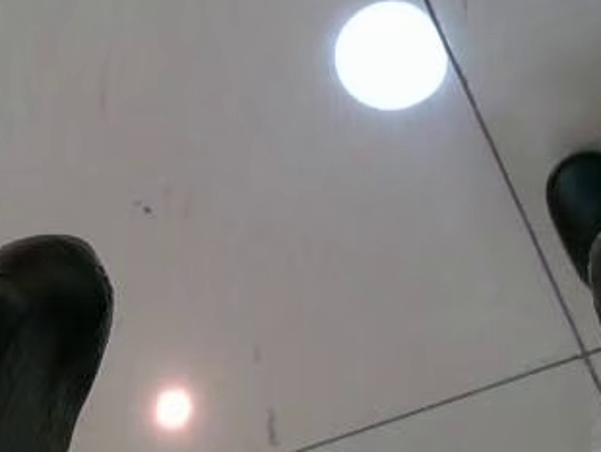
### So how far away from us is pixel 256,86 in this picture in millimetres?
682 millimetres

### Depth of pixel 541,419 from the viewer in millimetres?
665 millimetres

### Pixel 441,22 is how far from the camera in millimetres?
630 millimetres

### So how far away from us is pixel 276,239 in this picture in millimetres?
711 millimetres

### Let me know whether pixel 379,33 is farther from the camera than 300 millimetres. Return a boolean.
true

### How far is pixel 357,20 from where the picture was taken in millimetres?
644 millimetres

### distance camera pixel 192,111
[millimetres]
705 millimetres

